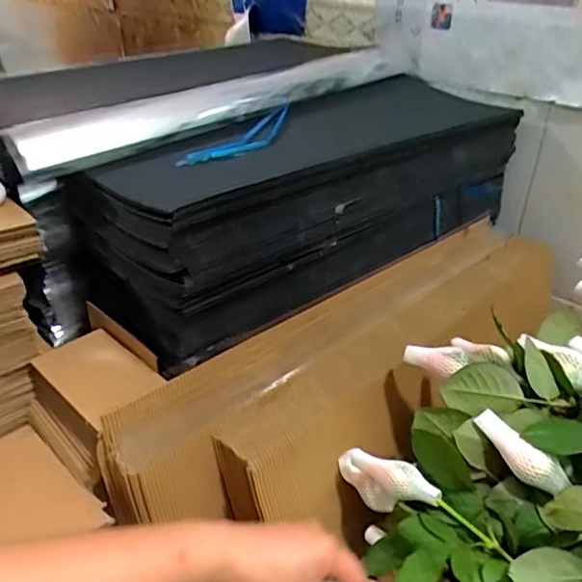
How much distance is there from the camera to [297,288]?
586 millimetres

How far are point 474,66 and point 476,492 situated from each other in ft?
2.10

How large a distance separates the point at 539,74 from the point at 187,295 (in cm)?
59.0

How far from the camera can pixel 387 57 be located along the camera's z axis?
90.5 centimetres

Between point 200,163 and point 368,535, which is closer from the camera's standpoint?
point 368,535

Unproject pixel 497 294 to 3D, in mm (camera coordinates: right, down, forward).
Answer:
(272, 4, 723)

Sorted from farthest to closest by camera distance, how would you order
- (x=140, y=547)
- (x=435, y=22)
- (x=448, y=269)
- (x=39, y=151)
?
(x=435, y=22)
(x=448, y=269)
(x=39, y=151)
(x=140, y=547)

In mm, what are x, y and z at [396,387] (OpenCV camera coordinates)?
(108, 99, 560)

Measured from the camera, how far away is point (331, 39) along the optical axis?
105.9 cm

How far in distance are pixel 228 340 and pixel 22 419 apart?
0.25m

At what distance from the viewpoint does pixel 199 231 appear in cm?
46.2

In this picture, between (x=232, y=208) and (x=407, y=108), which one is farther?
(x=407, y=108)

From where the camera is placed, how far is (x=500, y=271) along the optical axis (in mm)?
752

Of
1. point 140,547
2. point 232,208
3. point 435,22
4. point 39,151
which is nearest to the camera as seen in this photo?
point 140,547

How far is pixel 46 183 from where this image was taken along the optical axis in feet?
1.85

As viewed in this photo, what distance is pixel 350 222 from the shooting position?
1.976 feet

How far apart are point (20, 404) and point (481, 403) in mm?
459

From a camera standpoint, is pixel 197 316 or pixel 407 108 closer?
pixel 197 316

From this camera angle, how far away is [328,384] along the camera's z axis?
554mm

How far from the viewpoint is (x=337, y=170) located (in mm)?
569

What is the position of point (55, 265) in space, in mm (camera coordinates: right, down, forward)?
(-275, -30, 640)

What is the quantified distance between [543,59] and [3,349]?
745mm

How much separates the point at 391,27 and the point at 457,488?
2.371ft
